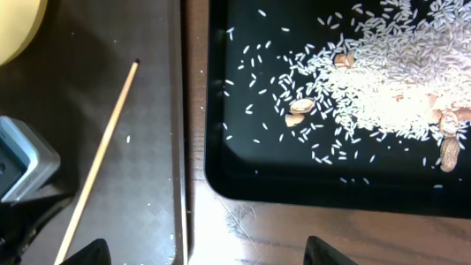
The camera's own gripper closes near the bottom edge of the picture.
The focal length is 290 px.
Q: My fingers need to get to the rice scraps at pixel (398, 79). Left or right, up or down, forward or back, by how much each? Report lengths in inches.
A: 6.0 in right, 1.3 in up, 6.2 in forward.
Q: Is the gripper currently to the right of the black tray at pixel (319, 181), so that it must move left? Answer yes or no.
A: No.
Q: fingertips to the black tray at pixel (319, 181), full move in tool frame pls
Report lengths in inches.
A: 4.0 in right, 2.0 in down, 5.8 in forward.
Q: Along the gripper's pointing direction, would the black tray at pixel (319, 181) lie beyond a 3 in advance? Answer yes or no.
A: Yes.
